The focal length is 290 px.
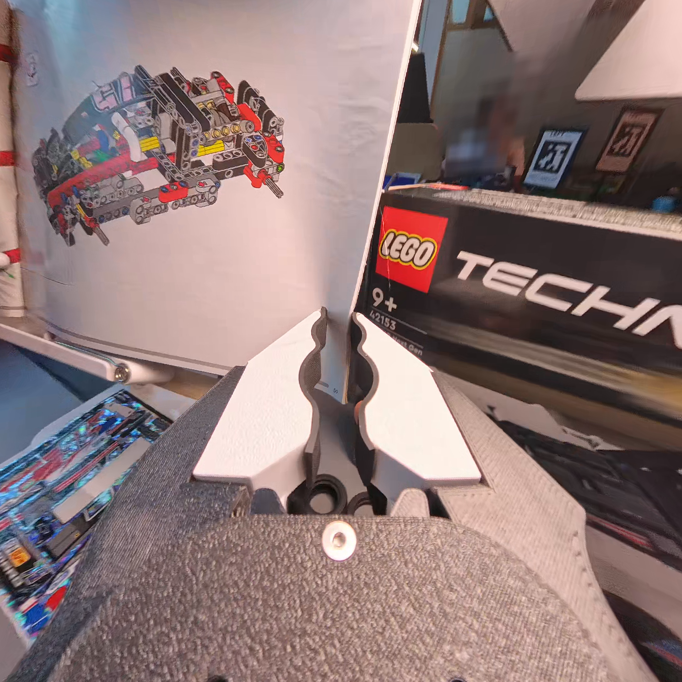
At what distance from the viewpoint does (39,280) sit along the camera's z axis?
0.18 meters

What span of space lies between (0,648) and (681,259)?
0.41 m

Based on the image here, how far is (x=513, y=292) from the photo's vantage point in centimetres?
13.1

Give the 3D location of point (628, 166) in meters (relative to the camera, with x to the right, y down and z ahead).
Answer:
(1.595, -0.968, 1.589)

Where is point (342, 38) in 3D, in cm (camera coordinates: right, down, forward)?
(0.0, -10.8, 10.3)

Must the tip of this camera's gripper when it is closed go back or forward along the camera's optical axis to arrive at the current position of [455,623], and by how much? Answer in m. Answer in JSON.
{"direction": "back", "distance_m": 0.112}

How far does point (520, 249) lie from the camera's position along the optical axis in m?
0.12

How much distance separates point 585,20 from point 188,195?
0.23 metres

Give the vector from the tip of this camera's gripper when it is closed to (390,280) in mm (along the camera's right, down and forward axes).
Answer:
(31, -23, 23)

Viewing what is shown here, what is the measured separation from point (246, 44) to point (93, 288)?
143 millimetres

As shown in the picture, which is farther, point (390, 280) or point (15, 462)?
point (15, 462)

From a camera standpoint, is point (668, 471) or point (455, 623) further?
point (668, 471)

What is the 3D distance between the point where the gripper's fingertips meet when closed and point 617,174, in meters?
2.33

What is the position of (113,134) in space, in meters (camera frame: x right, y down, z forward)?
(-0.115, -0.104, 0.144)

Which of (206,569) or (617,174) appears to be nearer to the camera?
(206,569)

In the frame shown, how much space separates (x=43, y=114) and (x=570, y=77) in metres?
0.30

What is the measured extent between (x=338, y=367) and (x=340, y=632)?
0.11 meters

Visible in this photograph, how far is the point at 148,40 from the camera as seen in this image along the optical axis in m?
0.13

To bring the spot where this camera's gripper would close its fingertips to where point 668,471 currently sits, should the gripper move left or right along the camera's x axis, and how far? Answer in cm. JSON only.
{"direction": "right", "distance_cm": 13.1}

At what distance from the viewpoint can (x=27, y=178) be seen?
0.576 ft

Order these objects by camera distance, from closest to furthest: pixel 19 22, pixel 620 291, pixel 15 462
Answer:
pixel 620 291
pixel 19 22
pixel 15 462

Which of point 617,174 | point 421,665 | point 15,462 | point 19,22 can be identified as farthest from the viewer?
point 617,174

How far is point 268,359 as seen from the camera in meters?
0.10

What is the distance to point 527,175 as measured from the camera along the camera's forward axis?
174.8 centimetres

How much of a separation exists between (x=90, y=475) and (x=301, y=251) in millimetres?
316

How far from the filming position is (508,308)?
134mm

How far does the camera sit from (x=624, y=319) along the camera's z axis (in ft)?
0.35
